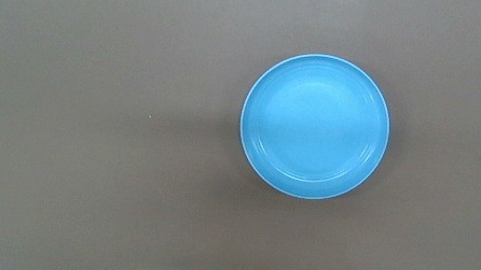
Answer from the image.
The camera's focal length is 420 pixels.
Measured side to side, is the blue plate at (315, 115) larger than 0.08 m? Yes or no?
yes
